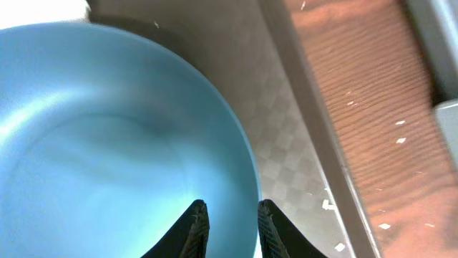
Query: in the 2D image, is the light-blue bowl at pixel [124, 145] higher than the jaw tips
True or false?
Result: True
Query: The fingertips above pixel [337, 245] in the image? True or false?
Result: True
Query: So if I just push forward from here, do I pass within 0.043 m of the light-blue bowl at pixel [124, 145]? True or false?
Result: False
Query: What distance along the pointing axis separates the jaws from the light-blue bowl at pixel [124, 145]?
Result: Approx. 71 mm
